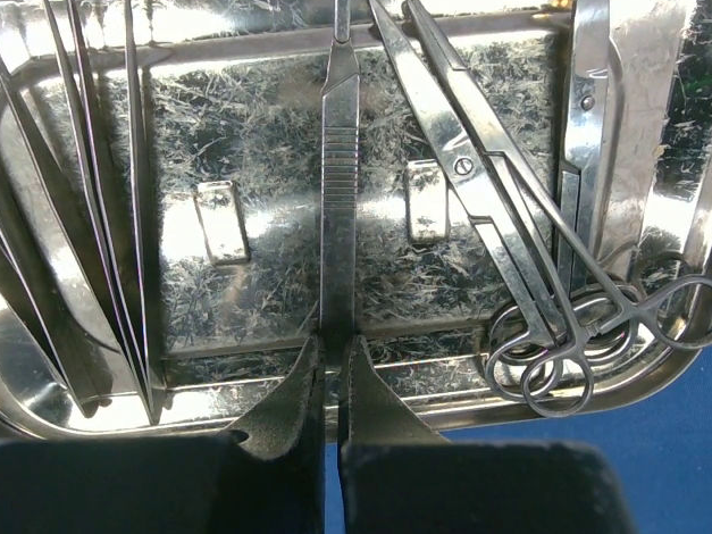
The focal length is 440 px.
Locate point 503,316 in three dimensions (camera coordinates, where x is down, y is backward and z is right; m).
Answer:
(0.016, -0.144, 0.049)

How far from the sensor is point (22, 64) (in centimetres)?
10.8

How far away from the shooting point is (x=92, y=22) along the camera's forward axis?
0.105 metres

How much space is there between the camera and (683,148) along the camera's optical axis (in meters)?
0.123

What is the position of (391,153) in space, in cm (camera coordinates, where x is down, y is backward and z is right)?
(-3.1, -12.1, 1.0)

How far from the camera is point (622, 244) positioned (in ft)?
0.443

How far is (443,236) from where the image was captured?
13.2 centimetres

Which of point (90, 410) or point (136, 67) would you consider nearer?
point (136, 67)

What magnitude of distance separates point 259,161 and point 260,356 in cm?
6.5

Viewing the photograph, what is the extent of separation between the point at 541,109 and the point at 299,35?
0.216ft

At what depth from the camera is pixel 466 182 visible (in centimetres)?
12.2

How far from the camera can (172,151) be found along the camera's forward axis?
11.8cm

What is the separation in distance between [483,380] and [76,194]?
0.140 meters

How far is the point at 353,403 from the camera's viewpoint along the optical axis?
0.088 metres

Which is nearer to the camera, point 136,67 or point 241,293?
point 136,67

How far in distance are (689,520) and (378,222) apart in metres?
0.206

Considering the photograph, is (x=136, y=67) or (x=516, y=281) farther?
(x=516, y=281)

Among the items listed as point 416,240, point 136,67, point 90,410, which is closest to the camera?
point 136,67

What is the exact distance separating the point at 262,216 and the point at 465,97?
63 millimetres

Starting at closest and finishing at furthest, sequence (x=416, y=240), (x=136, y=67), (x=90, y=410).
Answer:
(x=136, y=67) → (x=416, y=240) → (x=90, y=410)

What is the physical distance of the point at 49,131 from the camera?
0.115 metres

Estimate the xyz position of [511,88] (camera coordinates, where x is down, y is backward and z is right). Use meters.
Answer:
(-0.047, -0.114, 0.041)

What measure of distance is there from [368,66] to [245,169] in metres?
0.042
